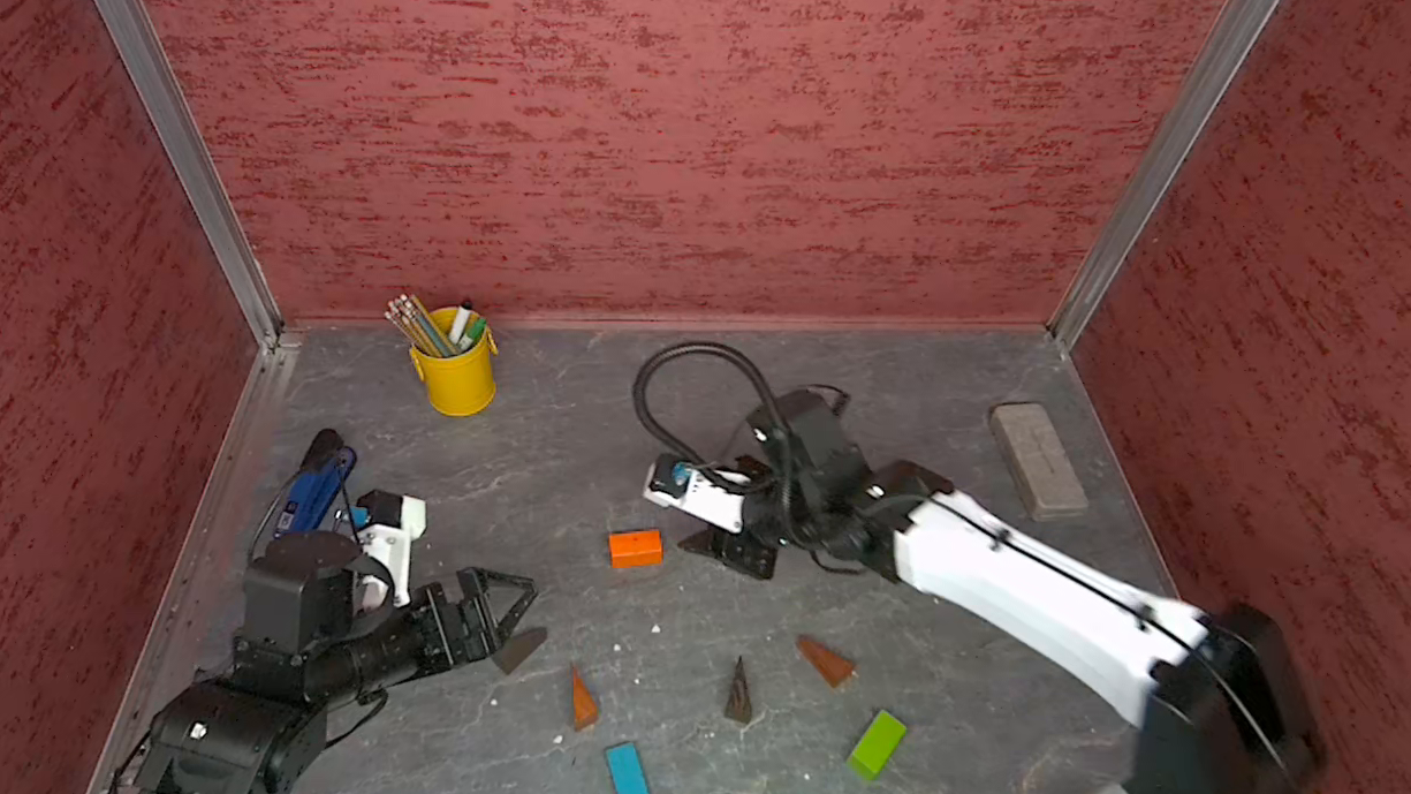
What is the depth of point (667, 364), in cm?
61.8
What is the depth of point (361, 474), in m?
1.07
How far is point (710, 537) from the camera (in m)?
0.75
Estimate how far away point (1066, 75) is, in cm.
96.3
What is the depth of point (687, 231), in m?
1.12
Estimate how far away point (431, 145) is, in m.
1.02
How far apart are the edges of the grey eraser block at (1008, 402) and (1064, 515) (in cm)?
16.4
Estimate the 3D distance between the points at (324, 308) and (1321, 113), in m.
1.23
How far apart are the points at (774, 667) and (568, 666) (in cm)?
22.5
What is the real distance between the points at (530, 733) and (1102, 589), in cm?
57.8
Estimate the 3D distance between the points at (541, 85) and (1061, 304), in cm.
81.8
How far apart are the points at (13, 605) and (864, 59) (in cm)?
101.7
